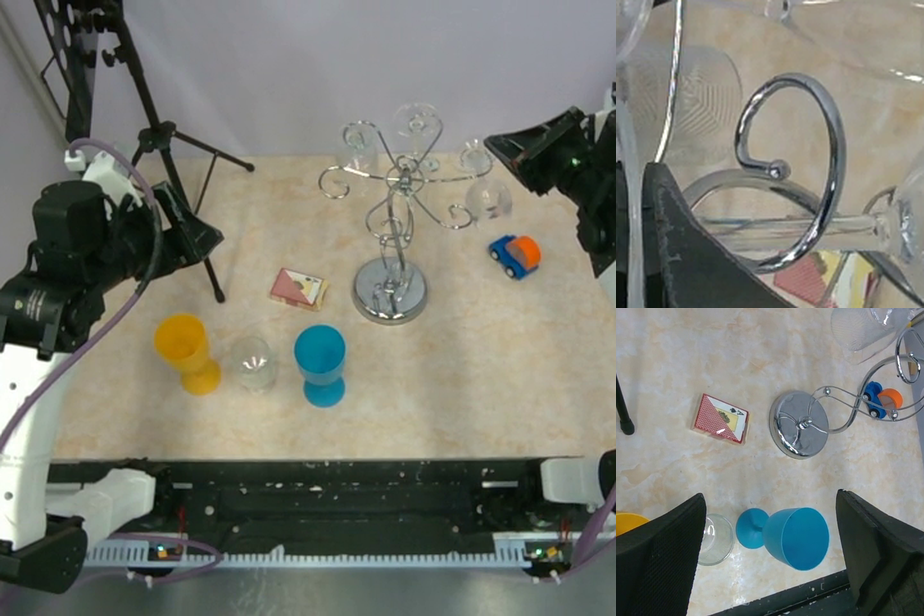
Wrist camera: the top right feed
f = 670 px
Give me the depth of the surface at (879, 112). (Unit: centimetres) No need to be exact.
59 cm
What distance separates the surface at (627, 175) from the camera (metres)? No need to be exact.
0.13 m
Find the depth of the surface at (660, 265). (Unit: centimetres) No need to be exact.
9 cm
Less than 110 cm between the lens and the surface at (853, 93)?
yes
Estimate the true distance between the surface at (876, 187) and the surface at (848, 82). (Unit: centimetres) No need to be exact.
10 cm
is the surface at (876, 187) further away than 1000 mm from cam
no
